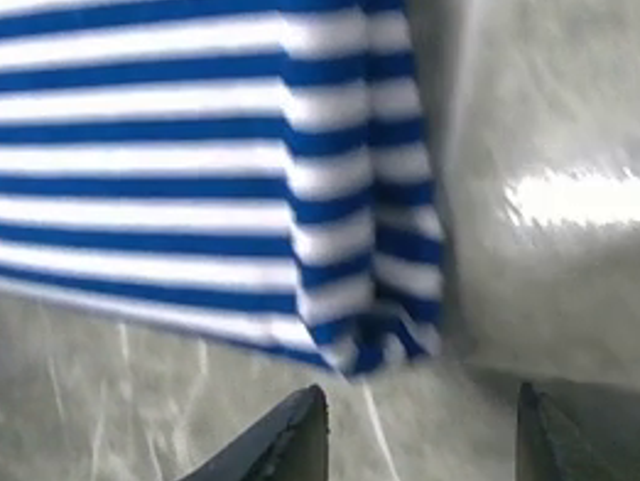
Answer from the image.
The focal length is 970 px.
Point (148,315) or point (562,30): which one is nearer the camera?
Point (562,30)
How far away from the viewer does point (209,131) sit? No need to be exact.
16 centimetres
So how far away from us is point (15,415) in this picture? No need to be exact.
29 centimetres
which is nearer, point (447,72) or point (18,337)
Point (447,72)
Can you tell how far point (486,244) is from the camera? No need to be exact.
14 centimetres
